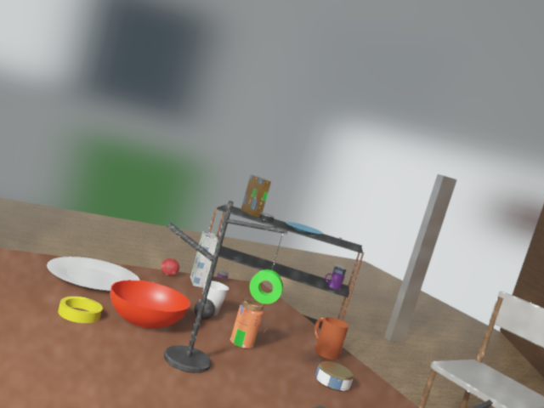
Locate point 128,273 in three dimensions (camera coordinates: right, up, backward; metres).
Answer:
(-0.432, -0.209, -1.595)

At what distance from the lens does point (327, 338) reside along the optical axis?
142.5cm

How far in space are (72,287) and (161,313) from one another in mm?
320

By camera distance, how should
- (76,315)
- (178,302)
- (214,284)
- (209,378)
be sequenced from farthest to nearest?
(214,284) → (178,302) → (76,315) → (209,378)

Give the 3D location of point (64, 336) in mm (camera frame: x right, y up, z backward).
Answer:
(-438, -279, -1108)

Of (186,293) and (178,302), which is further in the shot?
(186,293)

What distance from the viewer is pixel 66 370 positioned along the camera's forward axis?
97.9cm

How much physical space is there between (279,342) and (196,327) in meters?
0.36

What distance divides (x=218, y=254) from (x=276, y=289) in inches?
5.72

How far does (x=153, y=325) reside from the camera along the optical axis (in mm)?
1245

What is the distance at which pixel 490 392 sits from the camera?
2.45 metres

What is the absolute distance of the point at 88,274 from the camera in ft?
4.97

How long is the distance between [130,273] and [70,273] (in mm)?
182

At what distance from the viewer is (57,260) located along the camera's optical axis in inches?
59.80

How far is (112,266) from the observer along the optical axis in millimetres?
1617

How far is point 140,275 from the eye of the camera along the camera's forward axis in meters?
1.65

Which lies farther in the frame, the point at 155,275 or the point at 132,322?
the point at 155,275

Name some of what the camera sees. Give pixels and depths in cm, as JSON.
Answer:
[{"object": "box", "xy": [201, 261], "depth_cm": 170.1}, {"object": "plate", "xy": [89, 272], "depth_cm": 153.3}, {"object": "mug", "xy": [331, 337], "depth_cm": 142.1}, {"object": "bowl", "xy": [148, 299], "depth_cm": 138.8}]
